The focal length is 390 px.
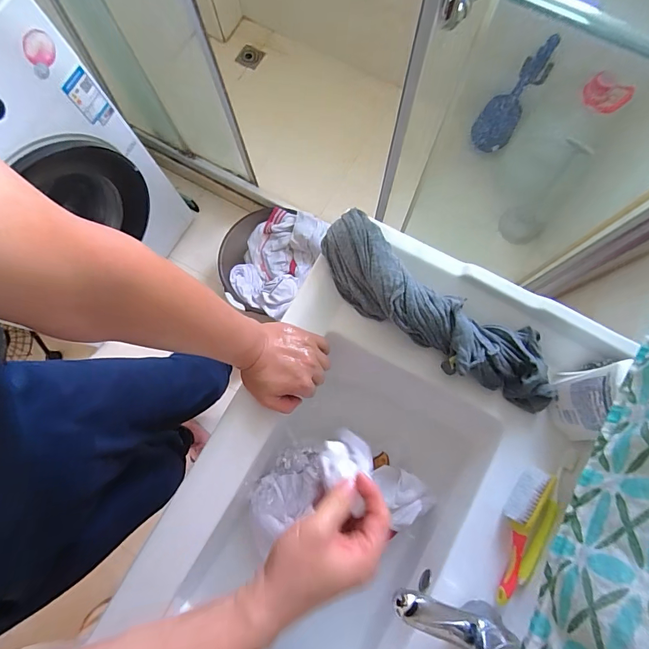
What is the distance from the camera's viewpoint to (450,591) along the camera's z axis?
20.01 inches

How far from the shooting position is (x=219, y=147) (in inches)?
52.14

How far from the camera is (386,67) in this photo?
56.76 inches

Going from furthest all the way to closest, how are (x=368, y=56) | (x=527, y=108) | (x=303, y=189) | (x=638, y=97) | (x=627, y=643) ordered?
1. (x=303, y=189)
2. (x=368, y=56)
3. (x=527, y=108)
4. (x=638, y=97)
5. (x=627, y=643)

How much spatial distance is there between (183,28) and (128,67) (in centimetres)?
22.4

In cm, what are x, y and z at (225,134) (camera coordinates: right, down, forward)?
(-32.1, -61.7, 127.3)

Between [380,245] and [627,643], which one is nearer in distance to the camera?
[627,643]

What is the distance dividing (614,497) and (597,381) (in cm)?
23.0

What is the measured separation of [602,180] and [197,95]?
1263mm

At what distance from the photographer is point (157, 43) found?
1.065 m

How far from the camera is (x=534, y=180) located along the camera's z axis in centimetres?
133.3

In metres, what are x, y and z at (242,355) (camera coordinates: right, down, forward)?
(-0.096, 0.036, 0.458)

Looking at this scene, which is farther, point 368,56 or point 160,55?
point 368,56

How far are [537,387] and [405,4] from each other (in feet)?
4.036

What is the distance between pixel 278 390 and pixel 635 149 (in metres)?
1.278

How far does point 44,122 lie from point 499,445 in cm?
108.3

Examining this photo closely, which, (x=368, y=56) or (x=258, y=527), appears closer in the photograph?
(x=258, y=527)

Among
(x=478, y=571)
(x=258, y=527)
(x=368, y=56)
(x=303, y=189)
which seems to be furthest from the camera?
(x=303, y=189)

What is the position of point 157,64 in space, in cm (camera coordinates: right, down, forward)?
(-47.6, -74.0, 111.9)

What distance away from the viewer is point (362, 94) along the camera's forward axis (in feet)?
5.142

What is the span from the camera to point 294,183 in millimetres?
1847

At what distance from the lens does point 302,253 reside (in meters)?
1.298

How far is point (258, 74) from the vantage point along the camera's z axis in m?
1.605
